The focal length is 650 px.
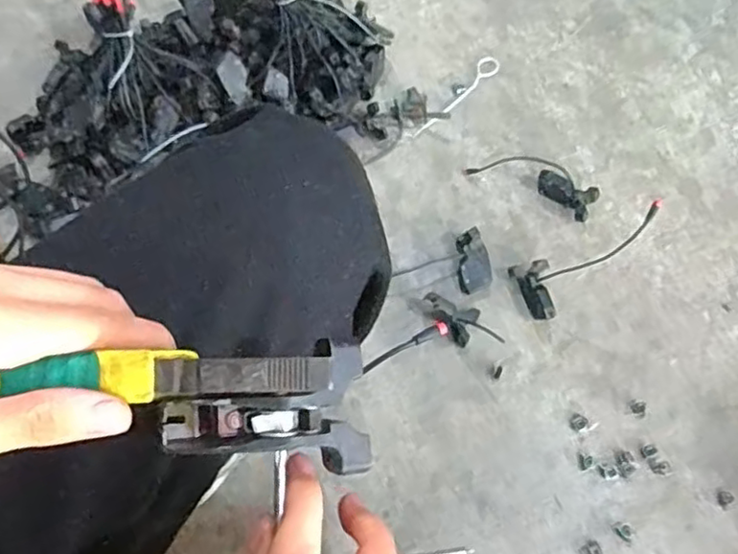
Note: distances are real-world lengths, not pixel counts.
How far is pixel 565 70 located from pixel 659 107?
0.145 metres

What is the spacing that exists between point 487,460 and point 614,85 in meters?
0.577

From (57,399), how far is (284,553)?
0.304ft

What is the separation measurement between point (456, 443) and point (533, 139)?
17.26 inches

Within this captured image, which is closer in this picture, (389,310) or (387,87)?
(389,310)

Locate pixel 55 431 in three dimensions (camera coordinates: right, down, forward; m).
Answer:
(-0.107, 0.053, 0.222)

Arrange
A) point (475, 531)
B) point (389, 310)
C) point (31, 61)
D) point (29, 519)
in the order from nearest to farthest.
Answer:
point (29, 519) → point (475, 531) → point (389, 310) → point (31, 61)

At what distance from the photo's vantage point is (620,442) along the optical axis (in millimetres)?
780

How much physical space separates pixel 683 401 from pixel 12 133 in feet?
3.009

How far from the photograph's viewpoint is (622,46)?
0.985 metres

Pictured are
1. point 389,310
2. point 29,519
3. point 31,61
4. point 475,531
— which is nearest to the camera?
point 29,519

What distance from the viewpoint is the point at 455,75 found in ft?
3.131

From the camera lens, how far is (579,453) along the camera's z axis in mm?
776

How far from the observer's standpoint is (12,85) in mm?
922

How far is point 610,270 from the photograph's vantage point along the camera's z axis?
2.812 feet

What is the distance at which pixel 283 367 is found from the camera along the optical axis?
227mm

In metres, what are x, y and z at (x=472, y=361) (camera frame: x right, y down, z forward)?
(0.128, 0.105, 0.810)

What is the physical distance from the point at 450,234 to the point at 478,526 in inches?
14.46

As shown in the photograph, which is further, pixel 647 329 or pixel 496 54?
pixel 496 54

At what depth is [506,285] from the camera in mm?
856

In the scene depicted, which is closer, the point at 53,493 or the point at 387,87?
the point at 53,493

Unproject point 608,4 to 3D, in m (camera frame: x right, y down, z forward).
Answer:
(0.373, -0.426, 1.018)

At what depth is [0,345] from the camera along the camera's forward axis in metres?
0.218
